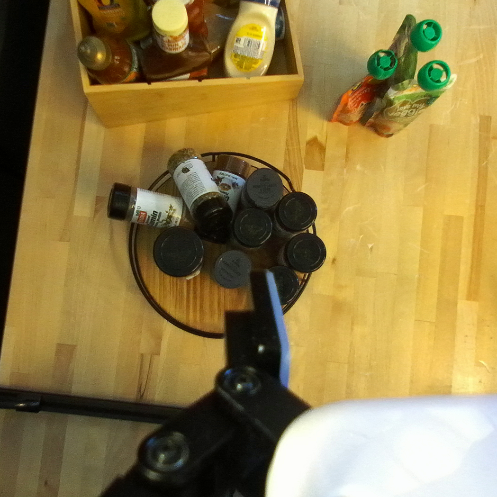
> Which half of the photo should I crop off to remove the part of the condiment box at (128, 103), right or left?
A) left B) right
A
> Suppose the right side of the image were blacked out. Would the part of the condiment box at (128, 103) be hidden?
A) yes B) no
B
